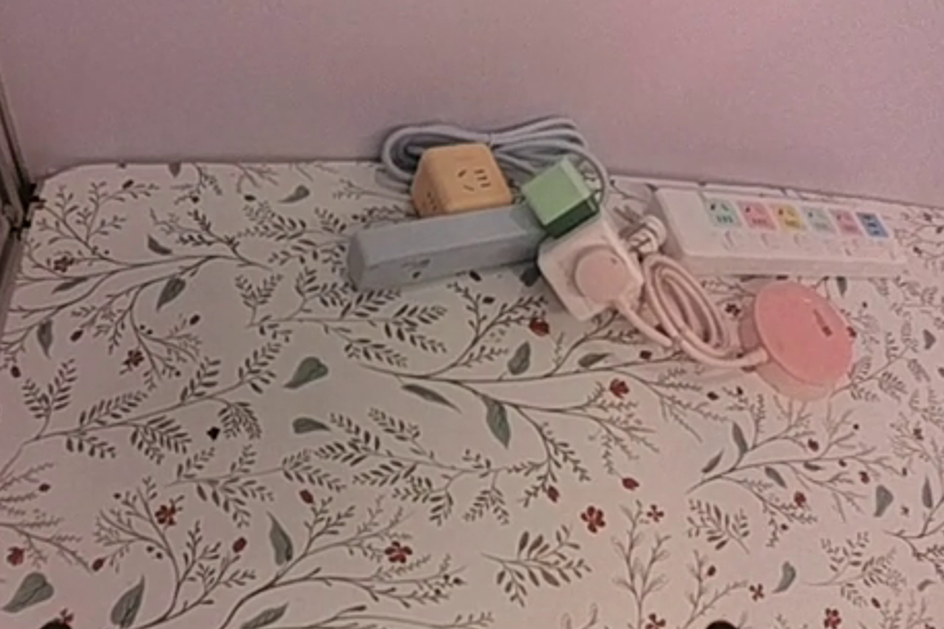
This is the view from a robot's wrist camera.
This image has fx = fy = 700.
Operator: To make space for a caption beside the yellow cube at column 458, row 178, away from the pink round disc, should the image be padded on the right or left edge?
Robot: Left
Operator: Quick one: tapping the white plug to move it farther from the blue-grey power strip at column 444, row 244. right or left side, as seen in the image?
Robot: Left
Operator: Say someone nudges the long white power strip at column 776, row 223 straight toward the middle of the picture. Would it slide left or right?
Robot: Left
Operator: Trimming a strip off just one side edge, which side, right or left, would you crop to cut out the pink round disc but keep the white plug?
Robot: Right
Operator: After a horizontal mirror of the image, is the long white power strip at column 776, row 223 found to the left or right of the blue-grey power strip at column 444, row 244?
Robot: Left
